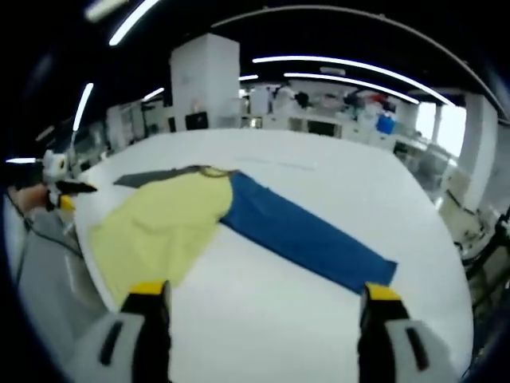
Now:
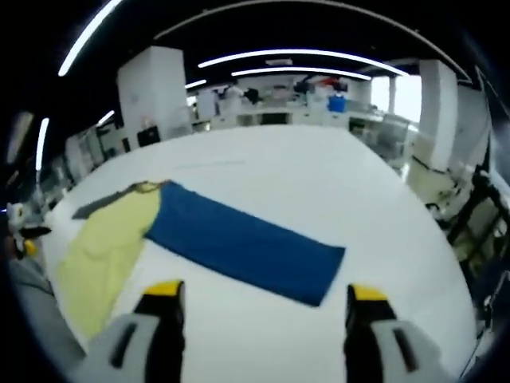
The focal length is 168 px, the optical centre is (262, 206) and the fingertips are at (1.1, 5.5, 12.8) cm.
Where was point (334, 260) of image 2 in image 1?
[388, 272]
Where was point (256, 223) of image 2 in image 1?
[330, 229]
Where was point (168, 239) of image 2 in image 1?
[250, 230]
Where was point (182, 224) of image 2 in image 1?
[261, 217]
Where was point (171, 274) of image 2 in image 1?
[253, 264]
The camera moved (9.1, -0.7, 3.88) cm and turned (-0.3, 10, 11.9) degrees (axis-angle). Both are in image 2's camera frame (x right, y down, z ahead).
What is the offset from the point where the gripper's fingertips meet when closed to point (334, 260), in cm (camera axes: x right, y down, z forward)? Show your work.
Same point in image 1: (388, 272)
Lens distortion: too large to triangulate
Depth: about 19.5 cm
Right of the camera: about 9.3 cm
Down from the camera: about 7.1 cm
From the fingertips = (right, down, depth) - fingertips = (9.3, 7.1, 19.5) - (1.1, 5.5, 12.8) = (8.2, 1.6, 6.7) cm
Between the fingers? no
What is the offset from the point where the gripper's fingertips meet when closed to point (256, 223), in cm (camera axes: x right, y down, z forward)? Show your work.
Same point in image 1: (330, 229)
Lens distortion: too large to triangulate
Depth: about 26.5 cm
Right of the camera = (x - centre x) * depth / focal length = (256 - 262) * 26.5 / 168 = -0.9 cm
Down from the camera = (y - centre y) * depth / focal length = (223 - 206) * 26.5 / 168 = 2.7 cm
From the fingertips = (right, down, depth) - fingertips = (-0.9, 2.7, 26.5) - (1.1, 5.5, 12.8) = (-2.0, -2.8, 13.7) cm
Between the fingers? no
